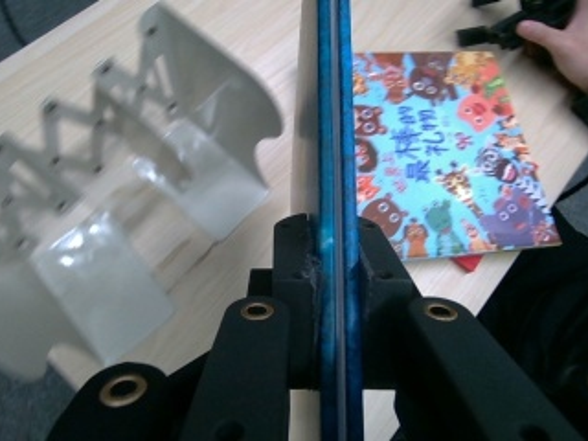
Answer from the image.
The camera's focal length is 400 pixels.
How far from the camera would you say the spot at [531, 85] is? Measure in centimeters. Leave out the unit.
55.4

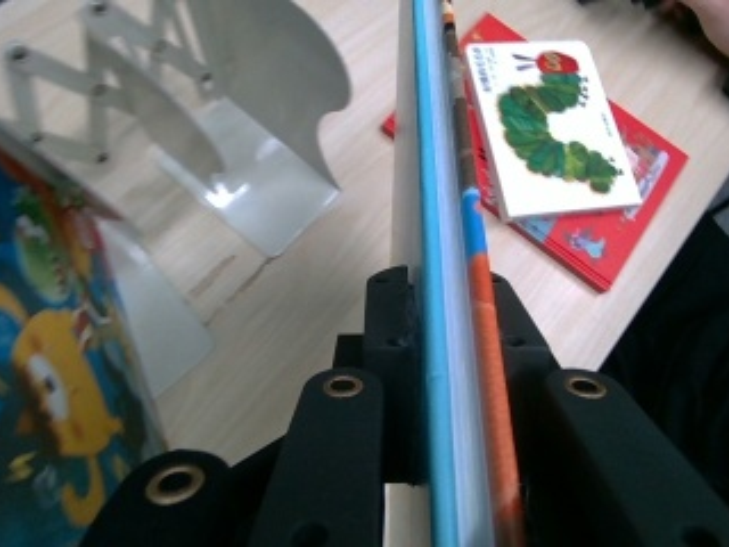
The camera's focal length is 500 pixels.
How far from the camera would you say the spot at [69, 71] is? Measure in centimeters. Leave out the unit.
30.5

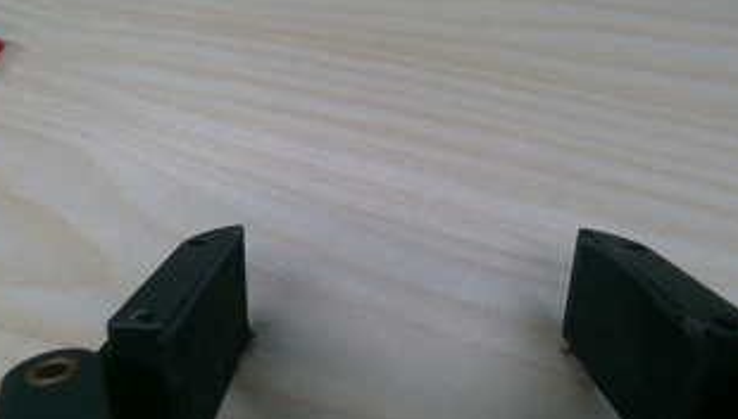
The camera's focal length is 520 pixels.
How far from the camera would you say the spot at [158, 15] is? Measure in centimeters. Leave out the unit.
15.7

